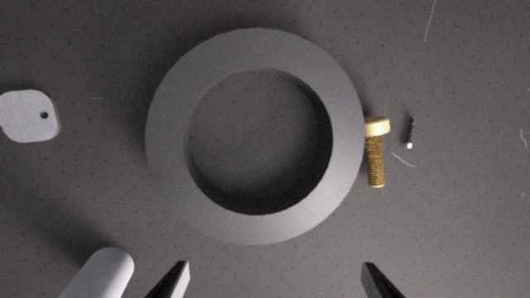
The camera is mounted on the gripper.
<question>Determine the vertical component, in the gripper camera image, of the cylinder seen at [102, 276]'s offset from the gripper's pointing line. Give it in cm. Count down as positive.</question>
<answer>2.5</answer>
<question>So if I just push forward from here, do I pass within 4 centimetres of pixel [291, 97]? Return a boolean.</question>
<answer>False</answer>
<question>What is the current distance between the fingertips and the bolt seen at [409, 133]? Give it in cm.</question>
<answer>12.2</answer>
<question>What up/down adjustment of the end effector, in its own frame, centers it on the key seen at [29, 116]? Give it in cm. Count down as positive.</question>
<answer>-5.4</answer>
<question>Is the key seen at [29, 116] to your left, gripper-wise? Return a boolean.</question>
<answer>True</answer>
